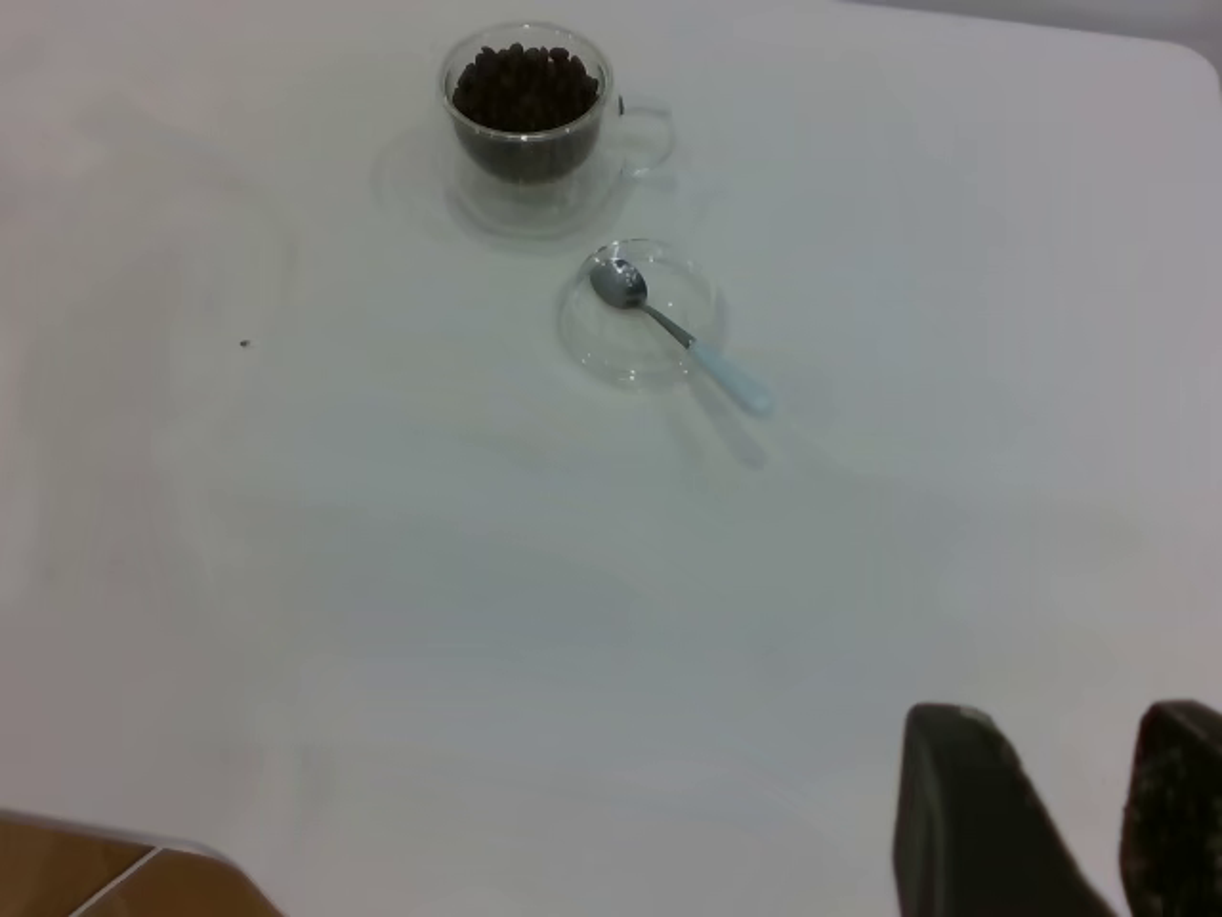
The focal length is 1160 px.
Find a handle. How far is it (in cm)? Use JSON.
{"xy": [739, 386], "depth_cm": 56.9}
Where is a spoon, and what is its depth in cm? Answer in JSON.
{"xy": [617, 281], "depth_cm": 59.9}
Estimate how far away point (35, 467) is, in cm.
53.7
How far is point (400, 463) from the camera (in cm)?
54.3
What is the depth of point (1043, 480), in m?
0.544
